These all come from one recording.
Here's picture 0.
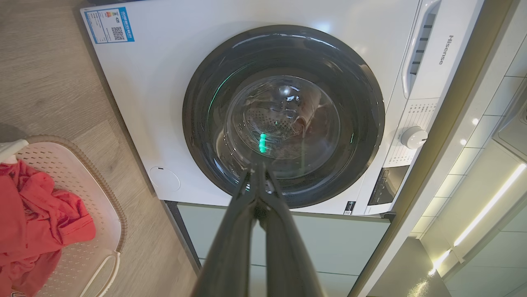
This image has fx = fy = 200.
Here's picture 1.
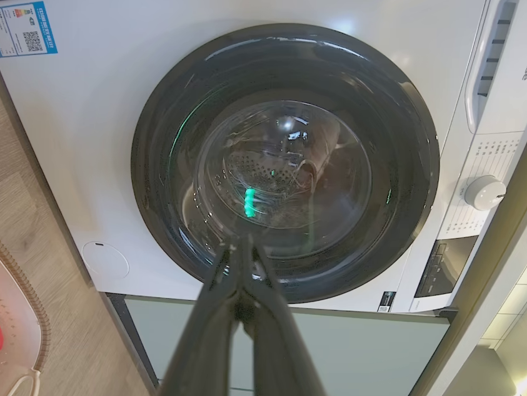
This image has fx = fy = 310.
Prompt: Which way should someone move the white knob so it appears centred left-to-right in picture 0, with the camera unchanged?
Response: left

